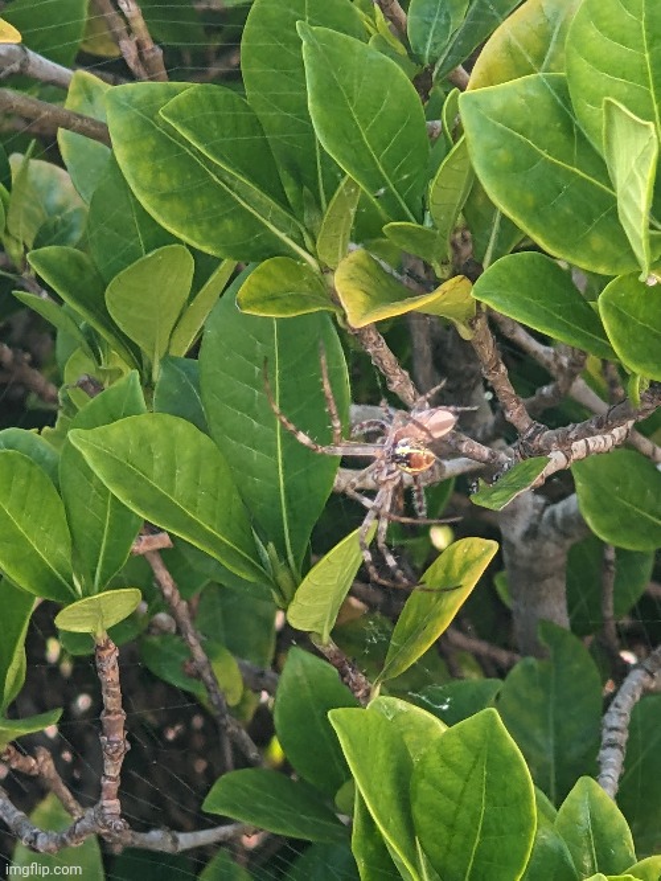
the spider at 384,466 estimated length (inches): 3.2
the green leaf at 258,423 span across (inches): 1.6
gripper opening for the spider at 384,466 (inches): 1.5
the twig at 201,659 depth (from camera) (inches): 22.9
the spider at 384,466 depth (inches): 23.6
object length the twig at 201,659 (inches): 3.0
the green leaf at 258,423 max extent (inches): 3.3
